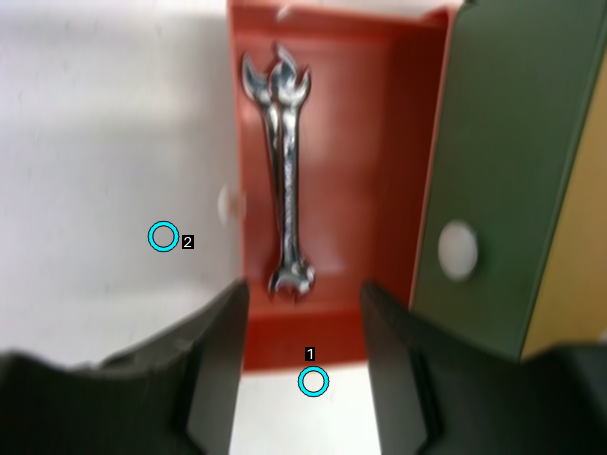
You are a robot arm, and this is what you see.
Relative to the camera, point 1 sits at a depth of 0.295 metres.
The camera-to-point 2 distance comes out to 0.233 metres.
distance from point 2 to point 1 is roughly 0.162 metres
